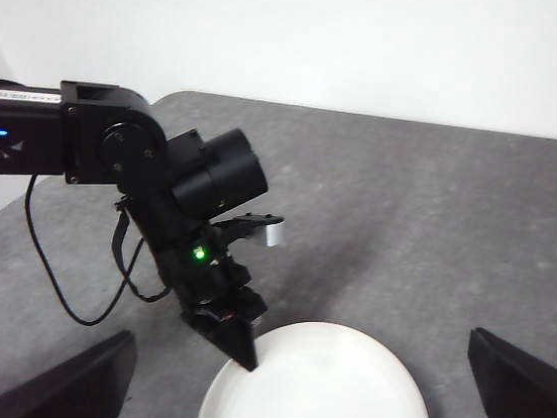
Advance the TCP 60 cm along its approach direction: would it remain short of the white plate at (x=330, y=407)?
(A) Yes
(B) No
B
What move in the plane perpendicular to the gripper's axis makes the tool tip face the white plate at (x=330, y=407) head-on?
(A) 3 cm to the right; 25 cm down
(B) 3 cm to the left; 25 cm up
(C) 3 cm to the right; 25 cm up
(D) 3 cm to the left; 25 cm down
A
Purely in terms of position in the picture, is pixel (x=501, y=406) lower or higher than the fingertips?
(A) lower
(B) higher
A
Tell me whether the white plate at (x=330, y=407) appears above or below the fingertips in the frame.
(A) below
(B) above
A
